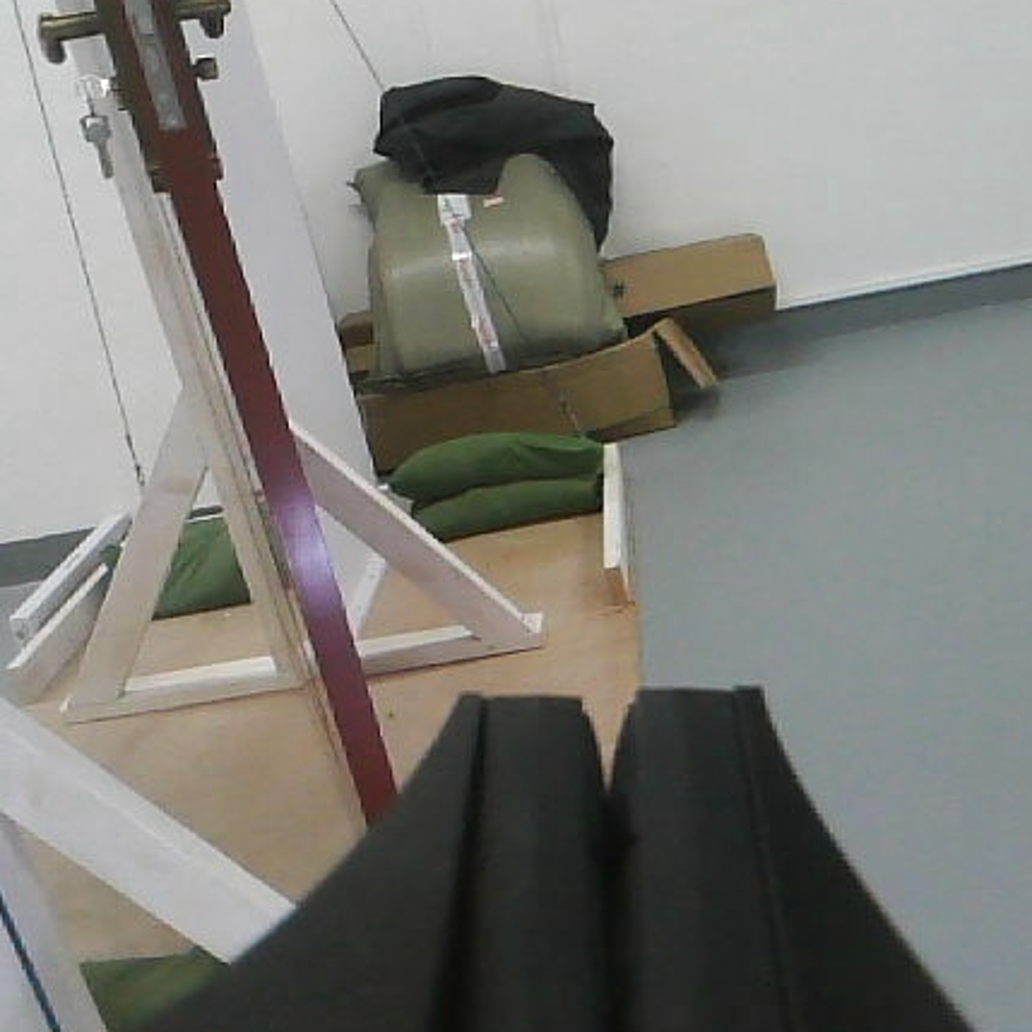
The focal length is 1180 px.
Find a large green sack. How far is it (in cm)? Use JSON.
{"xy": [530, 236], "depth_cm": 291.8}
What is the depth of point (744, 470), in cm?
267.3
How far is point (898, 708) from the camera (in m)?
1.726
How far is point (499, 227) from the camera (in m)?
2.930
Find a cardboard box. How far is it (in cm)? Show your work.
Location: (713, 285)
Edges: (683, 245), (699, 333)
Apparent size = √((699 − 683)² + (333 − 245)²) = 89 px
Real size ≈ 23.8 cm
Depth = focal length × real size / apparent size = 1180 × 23.8 / 89 = 315.6 cm
